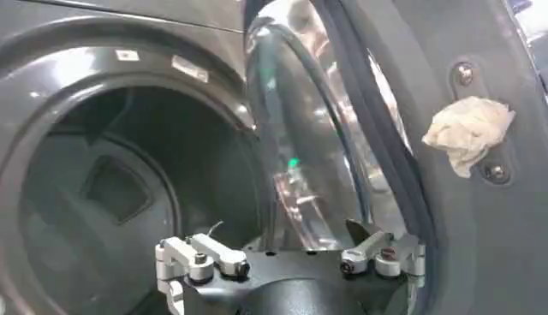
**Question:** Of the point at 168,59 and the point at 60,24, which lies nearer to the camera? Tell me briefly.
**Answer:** Going with the point at 60,24.

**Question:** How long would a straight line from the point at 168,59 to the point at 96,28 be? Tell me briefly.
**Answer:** About 13.8 cm, straight-line.

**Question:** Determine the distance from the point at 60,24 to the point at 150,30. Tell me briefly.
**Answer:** About 15.0 cm.

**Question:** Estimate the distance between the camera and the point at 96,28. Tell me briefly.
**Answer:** Maybe 48.8 cm.

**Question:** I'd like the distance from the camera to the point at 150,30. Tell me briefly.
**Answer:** About 55.1 cm from the camera.

